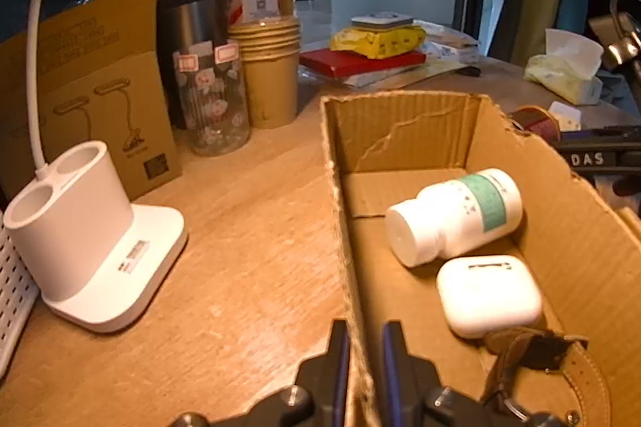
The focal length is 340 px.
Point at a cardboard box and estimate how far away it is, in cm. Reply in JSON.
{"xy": [100, 88], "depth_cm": 17.2}
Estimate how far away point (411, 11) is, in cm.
186.8
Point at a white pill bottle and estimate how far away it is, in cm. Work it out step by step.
Position in the image: (452, 218)
Edges: (444, 182), (464, 253)
Apparent size = sqrt((464 - 444)**2 + (253 - 182)**2) = 74 px
True size ~ 4.0 cm
Depth = focal length * true size / apparent size = 340 * 4.0 / 74 = 18.4 cm
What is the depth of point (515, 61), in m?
1.005
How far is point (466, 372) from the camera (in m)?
0.146
